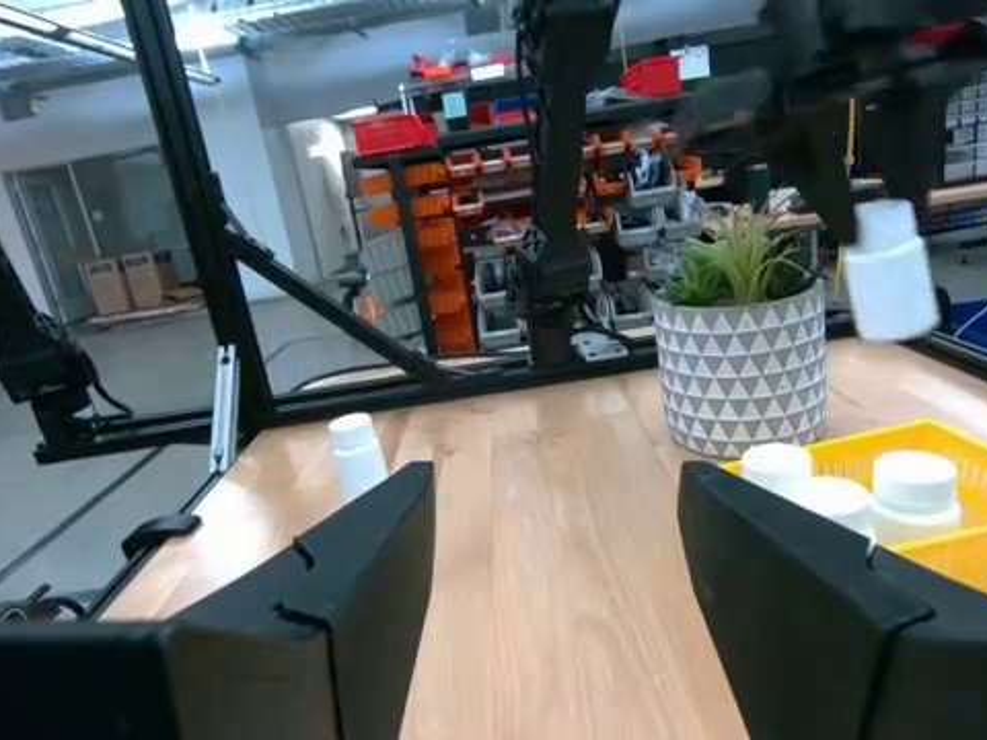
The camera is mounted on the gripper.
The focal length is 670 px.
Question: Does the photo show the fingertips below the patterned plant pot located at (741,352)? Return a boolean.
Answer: True.

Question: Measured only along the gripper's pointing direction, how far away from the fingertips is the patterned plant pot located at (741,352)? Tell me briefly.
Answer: 14.8 inches more.

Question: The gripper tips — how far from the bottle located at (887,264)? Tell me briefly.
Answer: My estimate: 13.2 inches.

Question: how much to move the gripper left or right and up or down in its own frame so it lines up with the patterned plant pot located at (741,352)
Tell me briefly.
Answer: The gripper should go 6.9 inches right and 4.1 inches down.

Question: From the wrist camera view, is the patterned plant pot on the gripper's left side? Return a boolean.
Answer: false

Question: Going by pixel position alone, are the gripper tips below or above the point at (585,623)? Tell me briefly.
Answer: The gripper tips appear above the point at (585,623) in the image.

